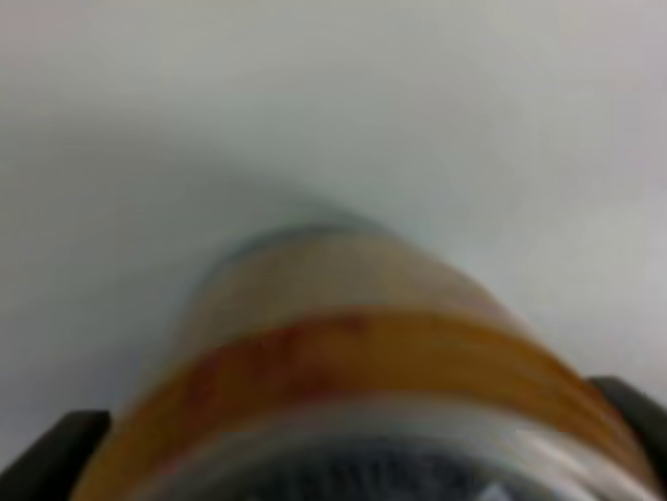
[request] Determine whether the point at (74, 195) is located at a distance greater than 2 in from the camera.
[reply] yes
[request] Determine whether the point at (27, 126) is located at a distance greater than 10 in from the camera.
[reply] no
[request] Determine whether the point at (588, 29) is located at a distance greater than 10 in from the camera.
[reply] no
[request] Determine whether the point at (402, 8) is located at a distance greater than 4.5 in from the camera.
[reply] yes
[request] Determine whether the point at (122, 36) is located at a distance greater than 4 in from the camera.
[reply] yes
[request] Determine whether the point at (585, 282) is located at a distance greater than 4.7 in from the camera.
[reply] yes
